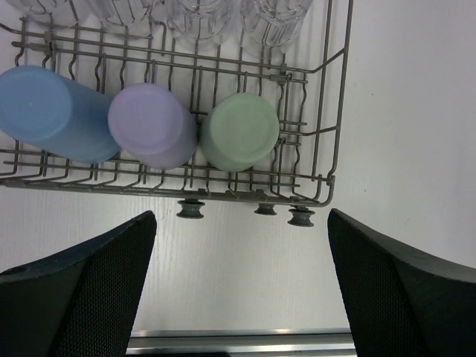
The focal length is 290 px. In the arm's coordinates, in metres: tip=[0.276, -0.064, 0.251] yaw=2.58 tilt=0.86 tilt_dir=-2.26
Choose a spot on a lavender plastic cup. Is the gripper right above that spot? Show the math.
Lavender plastic cup: pixel (151, 126)
Going straight down, the gripper lands at: (218, 192)
Offset right in the image ≈ -0.059 m
Offset up in the image ≈ 0.060 m
Image right, in the arm's axes = (cos(yaw), sin(yaw)) = (cos(2.58), sin(2.58)) = (-0.846, 0.533)
Image up, in the arm's axes = (-sin(yaw), cos(yaw)) = (-0.533, -0.846)
Move = offset right × image right + offset up × image up = -0.059 × (-0.846, 0.533) + 0.060 × (-0.533, -0.846) = (0.018, -0.082) m
New position = tip + move = (0.276, -0.064) + (0.018, -0.082) = (0.294, -0.146) m
Length of the move = √(0.018² + (-0.082)²) = 0.084 m
Lined up (within 0.02 m)? 0.084 ≥ 0.02, so no
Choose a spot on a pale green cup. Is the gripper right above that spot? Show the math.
Pale green cup: pixel (240, 130)
Going straight down, the gripper lands at: (218, 192)
Offset right in the image ≈ 0.015 m
Offset up in the image ≈ 0.058 m
Image right, in the arm's axes = (cos(yaw), sin(yaw)) = (cos(2.58), sin(2.58)) = (-0.846, 0.533)
Image up, in the arm's axes = (-sin(yaw), cos(yaw)) = (-0.533, -0.846)
Move = offset right × image right + offset up × image up = 0.015 × (-0.846, 0.533) + 0.058 × (-0.533, -0.846) = (-0.044, -0.041) m
New position = tip + move = (0.276, -0.064) + (-0.044, -0.041) = (0.232, -0.105) m
Length of the move = √((-0.044)² + (-0.041)²) = 0.060 m
Lined up (within 0.02 m)? 0.060 ≥ 0.02, so no
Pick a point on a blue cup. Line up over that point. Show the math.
Blue cup: pixel (52, 113)
Going straight down, the gripper lands at: (218, 192)
Offset right in the image ≈ -0.134 m
Offset up in the image ≈ 0.069 m
Image right, in the arm's axes = (cos(yaw), sin(yaw)) = (cos(2.58), sin(2.58)) = (-0.846, 0.533)
Image up, in the arm's axes = (-sin(yaw), cos(yaw)) = (-0.533, -0.846)
Move = offset right × image right + offset up × image up = -0.134 × (-0.846, 0.533) + 0.069 × (-0.533, -0.846) = (0.077, -0.130) m
New position = tip + move = (0.276, -0.064) + (0.077, -0.130) = (0.353, -0.194) m
Length of the move = √(0.077² + (-0.130)²) = 0.151 m
Lined up to begin with (within 0.02 m)? 0.151 ≥ 0.02, so no
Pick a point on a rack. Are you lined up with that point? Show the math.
Rack: pixel (278, 181)
Going straight down, the gripper lands at: (218, 192)
Offset right in the image ≈ 0.085 m
Offset up in the image ≈ 0.008 m
Image right, in the arm's axes = (cos(yaw), sin(yaw)) = (cos(2.58), sin(2.58)) = (-0.846, 0.533)
Image up, in the arm's axes = (-sin(yaw), cos(yaw)) = (-0.533, -0.846)
Move = offset right × image right + offset up × image up = 0.085 × (-0.846, 0.533) + 0.008 × (-0.533, -0.846) = (-0.076, 0.039) m
New position = tip + move = (0.276, -0.064) + (-0.076, 0.039) = (0.200, -0.025) m
Length of the move = √((-0.076)² + 0.039²) = 0.085 m
Lined up (within 0.02 m)? 0.085 ≥ 0.02, so no
